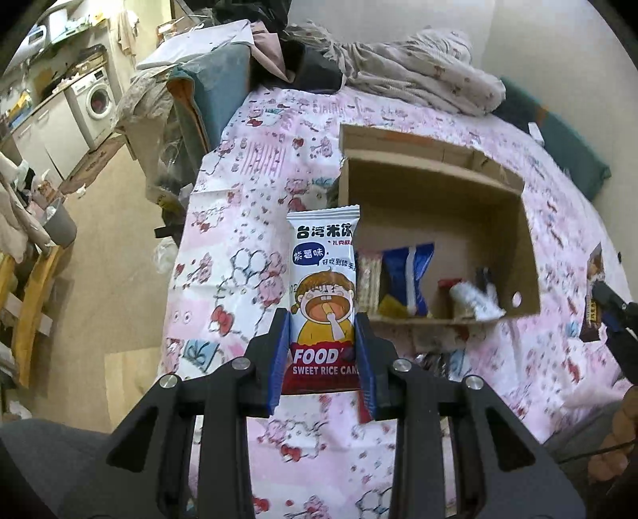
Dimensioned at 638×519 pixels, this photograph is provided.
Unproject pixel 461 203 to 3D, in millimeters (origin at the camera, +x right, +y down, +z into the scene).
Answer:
(217, -80, 328)

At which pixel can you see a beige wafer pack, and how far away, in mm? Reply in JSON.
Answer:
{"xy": [369, 280], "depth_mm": 317}

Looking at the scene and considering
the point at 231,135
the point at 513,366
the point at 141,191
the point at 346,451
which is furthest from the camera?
the point at 141,191

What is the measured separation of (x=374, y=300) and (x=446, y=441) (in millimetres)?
218

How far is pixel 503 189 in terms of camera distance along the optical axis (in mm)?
276

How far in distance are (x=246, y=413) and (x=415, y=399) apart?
0.173 ft

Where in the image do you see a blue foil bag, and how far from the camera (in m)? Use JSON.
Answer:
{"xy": [411, 276], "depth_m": 0.290}

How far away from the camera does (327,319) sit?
0.11 metres

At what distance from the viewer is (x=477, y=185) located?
0.28m

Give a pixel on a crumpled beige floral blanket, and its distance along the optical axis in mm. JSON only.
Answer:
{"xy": [419, 76], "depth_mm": 744}

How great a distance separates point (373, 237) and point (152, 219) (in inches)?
44.98

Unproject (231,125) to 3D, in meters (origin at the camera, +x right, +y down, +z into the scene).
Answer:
(-0.230, -0.337, 0.542)

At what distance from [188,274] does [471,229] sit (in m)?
0.47

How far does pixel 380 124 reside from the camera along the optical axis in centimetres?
63.4

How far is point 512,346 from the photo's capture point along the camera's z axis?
0.28 metres

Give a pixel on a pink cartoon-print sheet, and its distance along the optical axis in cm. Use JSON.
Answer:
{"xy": [247, 224], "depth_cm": 38.5}

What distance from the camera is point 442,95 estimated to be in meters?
0.77

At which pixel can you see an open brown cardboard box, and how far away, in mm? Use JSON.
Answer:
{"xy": [435, 168], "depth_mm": 276}

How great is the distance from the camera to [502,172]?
32.3 centimetres

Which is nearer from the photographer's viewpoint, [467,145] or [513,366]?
[513,366]

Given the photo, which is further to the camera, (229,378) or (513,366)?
(513,366)

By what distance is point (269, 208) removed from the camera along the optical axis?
15.85 inches
